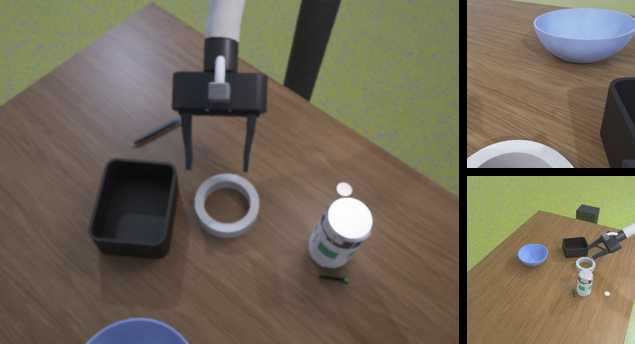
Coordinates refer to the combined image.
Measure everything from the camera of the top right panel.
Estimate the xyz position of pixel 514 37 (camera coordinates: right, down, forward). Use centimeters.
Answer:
(-8.1, -10.1, 46.5)

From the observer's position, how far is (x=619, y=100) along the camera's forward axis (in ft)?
0.59

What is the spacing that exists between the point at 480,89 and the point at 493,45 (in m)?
0.16

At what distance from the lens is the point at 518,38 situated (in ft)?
1.51

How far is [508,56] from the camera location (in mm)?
388

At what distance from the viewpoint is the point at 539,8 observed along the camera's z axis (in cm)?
66.9

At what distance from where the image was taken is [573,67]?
0.35m

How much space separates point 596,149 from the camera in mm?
214

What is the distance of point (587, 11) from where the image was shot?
1.411ft

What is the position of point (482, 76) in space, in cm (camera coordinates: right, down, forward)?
(-10.8, -1.2, 32.8)

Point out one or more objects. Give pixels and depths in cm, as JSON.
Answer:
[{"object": "bowl", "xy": [585, 29], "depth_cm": 43.5}]

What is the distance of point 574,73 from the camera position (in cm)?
33.7

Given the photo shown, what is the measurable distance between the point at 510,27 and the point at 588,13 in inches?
7.71
